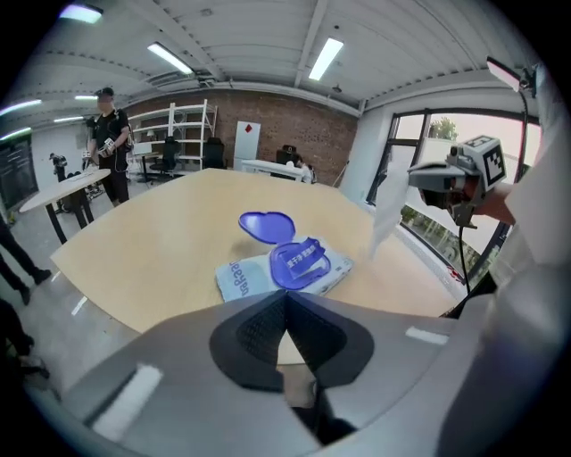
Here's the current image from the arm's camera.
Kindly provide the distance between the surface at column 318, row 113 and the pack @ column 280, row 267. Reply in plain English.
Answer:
They're about 4.39 m apart.
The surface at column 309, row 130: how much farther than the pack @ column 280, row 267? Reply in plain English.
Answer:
About 3.12 m.
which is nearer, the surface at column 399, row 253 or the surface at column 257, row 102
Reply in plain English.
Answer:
the surface at column 399, row 253
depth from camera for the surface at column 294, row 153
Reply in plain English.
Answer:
Maybe 2.79 m.
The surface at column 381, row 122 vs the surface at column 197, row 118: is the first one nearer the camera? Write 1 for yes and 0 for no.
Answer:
1
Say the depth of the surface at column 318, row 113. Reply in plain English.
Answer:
It's 3.06 m away.
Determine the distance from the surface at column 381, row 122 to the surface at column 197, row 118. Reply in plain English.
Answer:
Around 4.85 m, point to point.
